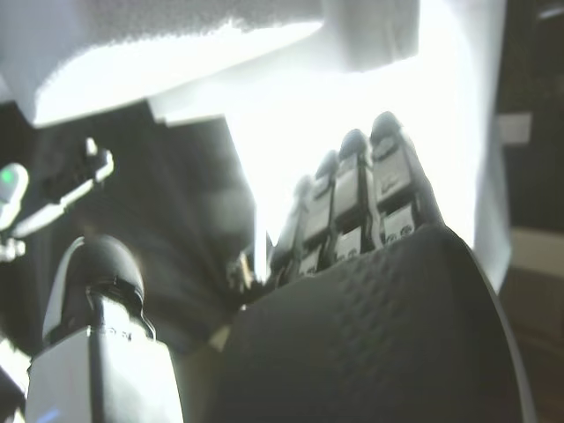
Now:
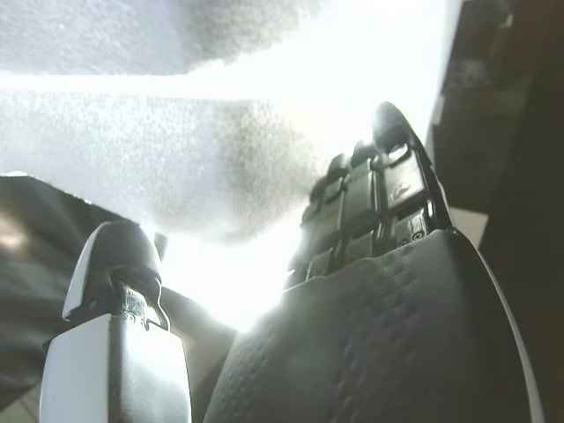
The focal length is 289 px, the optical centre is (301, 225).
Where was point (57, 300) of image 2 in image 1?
[181, 297]
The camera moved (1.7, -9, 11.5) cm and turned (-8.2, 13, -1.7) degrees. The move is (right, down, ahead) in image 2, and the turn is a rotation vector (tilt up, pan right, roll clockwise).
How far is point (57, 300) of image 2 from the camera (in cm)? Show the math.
In image 1: (181, 297)
Lens distortion: small
Without the rotation = (181, 297) rotated by (8.2, -13, 1.7) degrees = (97, 256)
Shift in y = 256 - 300 = -44 px
Pixels from centre = 256 - 225 = 31 px
Depth = (focal length * move down - pixels from centre * move ahead) / shift = (289 * (-9) - 31 * 11.5) / (-44) = (-2601 - 356.5) / (-44) = -2957.5 / (-44) = 67.2 cm
